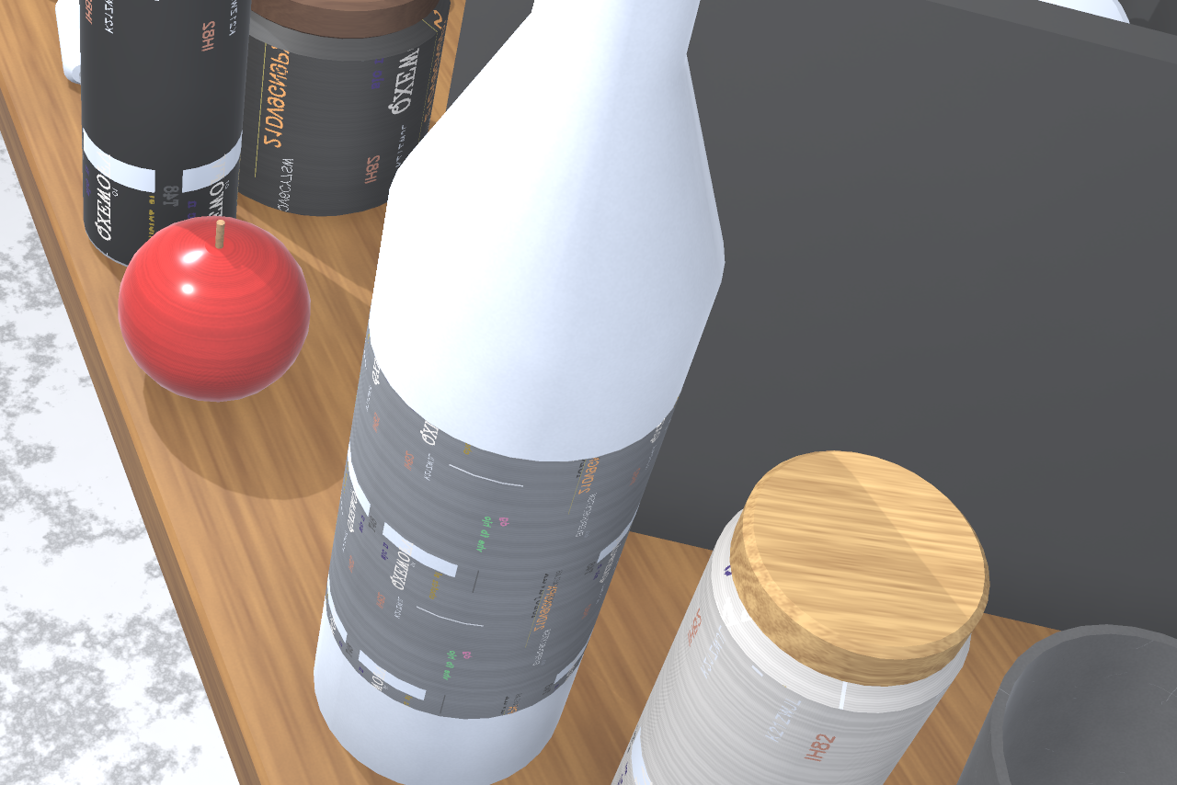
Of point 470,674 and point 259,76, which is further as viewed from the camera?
point 259,76

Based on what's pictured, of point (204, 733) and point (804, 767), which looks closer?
point (804, 767)

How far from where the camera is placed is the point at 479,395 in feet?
1.17

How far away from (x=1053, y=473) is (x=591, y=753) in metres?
0.17

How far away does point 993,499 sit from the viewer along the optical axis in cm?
52.3

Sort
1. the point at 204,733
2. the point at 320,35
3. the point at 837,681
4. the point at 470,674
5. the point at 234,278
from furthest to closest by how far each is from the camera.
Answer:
the point at 204,733
the point at 320,35
the point at 234,278
the point at 470,674
the point at 837,681

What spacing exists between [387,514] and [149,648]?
1194 mm

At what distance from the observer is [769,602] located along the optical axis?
14.51 inches

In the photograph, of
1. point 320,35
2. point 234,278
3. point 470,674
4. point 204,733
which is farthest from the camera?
point 204,733

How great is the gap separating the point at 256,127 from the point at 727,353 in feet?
0.68

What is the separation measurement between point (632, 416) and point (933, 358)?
0.15 meters

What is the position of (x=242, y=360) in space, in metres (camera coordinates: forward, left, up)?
(0.524, 0.109, 0.010)

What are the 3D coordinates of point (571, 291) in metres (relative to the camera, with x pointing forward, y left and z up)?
(0.338, 0.003, 0.020)

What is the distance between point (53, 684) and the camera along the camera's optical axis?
4.853ft

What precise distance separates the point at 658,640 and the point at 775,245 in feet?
0.46

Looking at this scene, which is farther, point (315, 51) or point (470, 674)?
point (315, 51)

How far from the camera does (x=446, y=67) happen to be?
703 millimetres

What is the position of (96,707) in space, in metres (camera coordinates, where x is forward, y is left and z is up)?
(1.473, 0.435, -0.278)

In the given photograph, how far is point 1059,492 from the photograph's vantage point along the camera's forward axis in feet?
1.70

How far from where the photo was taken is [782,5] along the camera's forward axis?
0.41 meters

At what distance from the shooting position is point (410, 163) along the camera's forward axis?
14.17 inches

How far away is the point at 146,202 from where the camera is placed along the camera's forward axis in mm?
560

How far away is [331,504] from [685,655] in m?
0.17
